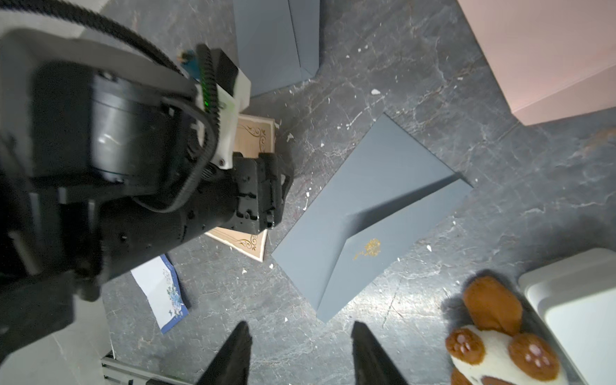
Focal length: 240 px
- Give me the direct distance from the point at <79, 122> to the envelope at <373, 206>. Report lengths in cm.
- 23.9 centimetres
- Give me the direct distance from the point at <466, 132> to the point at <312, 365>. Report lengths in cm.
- 31.9 centimetres
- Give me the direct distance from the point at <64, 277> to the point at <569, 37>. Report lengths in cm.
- 35.2 centimetres
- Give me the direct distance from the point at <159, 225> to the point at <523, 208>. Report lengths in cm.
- 28.4 centimetres
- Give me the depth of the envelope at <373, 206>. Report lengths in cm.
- 26.1 centimetres
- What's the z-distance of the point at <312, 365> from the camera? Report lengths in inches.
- 12.3 inches
